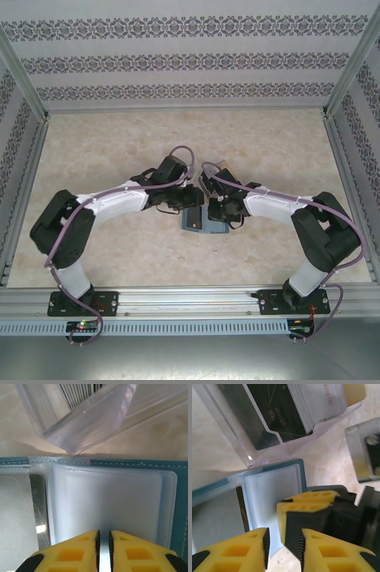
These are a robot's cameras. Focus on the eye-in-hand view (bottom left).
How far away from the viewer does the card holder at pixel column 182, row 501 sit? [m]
0.075 m.

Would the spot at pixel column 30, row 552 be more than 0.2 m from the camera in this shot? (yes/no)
No.

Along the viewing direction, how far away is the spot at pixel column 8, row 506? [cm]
11.2 cm.

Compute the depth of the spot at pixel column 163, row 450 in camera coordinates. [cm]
7.8 cm.

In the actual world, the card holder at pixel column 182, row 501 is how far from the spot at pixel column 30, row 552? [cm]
10.8 cm.

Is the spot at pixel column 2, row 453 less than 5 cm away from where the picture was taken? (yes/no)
No.

